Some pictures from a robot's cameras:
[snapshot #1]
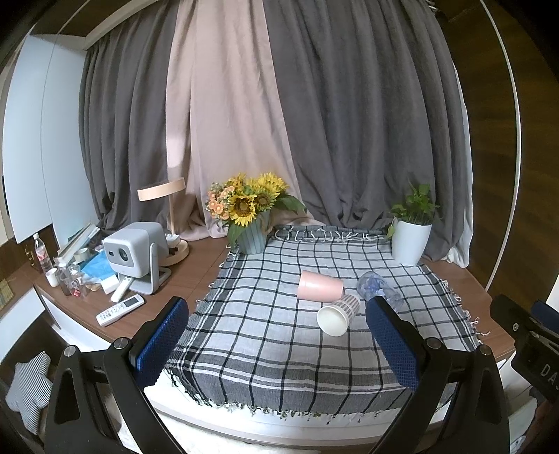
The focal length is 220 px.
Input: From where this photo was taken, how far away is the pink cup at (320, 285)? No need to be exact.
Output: Approx. 49 cm
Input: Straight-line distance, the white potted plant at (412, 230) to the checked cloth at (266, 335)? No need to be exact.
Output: Approx. 52 cm
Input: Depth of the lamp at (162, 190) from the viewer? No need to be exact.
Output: Approx. 60 cm
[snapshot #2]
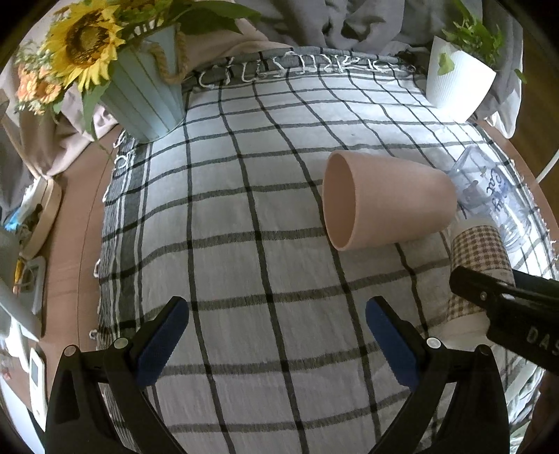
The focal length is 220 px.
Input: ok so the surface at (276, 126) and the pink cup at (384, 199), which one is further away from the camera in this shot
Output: The surface at (276, 126)
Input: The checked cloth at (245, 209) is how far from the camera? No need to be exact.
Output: Approx. 19 cm
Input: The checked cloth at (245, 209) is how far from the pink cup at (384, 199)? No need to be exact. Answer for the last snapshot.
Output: Approx. 12 cm
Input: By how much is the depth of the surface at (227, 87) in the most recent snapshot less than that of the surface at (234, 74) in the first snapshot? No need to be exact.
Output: 29 cm
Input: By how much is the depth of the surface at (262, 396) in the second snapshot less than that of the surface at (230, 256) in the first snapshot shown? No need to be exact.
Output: 62 cm
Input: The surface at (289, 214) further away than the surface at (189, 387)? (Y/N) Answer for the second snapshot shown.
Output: Y
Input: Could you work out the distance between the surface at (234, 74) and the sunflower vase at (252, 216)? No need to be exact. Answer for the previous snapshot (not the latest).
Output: Approx. 54 cm
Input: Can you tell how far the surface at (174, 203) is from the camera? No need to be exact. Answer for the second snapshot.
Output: Approx. 20 cm
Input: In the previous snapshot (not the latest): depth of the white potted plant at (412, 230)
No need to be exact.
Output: Approx. 57 cm
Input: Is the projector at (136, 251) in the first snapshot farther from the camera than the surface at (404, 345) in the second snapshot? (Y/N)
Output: Y
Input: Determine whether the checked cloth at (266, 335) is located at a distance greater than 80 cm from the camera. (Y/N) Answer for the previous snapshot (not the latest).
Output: N
